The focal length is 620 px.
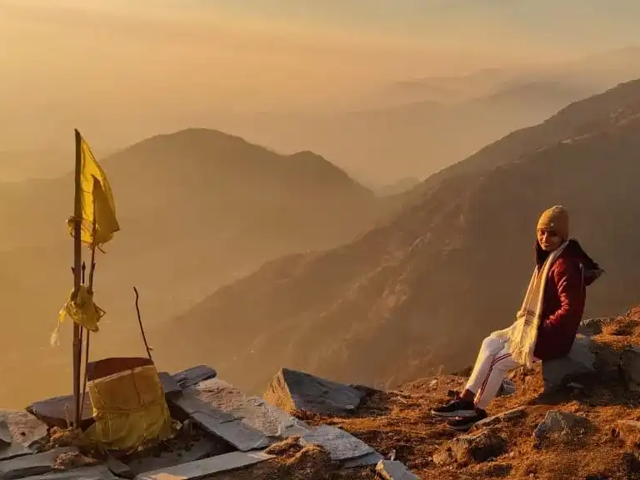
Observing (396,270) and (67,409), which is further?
(396,270)

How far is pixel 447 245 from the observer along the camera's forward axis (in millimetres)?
42912

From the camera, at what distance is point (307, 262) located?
5824 centimetres

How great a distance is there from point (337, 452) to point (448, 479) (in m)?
0.95

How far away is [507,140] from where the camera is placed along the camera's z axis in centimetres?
6978

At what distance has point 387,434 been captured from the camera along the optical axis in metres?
6.42

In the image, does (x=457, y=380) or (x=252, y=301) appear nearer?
(x=457, y=380)

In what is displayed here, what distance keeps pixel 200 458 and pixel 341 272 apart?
48.8 m

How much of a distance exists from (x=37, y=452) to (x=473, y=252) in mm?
37821

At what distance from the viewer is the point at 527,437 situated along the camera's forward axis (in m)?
5.75

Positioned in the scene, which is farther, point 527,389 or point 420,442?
point 527,389

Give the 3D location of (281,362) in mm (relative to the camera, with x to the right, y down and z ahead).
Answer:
(-2883, 9137, 46068)

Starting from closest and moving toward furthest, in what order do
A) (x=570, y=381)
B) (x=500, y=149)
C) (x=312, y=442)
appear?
(x=312, y=442)
(x=570, y=381)
(x=500, y=149)

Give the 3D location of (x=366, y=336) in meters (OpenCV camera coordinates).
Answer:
(3.01, 6.28, 40.58)

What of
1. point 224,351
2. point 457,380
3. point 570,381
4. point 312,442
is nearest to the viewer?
point 312,442

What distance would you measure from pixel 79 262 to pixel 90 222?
0.36 meters

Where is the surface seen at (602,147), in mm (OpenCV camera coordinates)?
(20510, -6695, 45667)

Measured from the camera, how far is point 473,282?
3915 cm

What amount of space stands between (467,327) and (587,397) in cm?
3062

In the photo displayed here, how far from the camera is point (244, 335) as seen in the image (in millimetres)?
57035

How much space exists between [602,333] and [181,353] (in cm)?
5397

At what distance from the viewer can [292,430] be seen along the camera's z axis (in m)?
5.76

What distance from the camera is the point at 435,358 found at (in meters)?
33.3
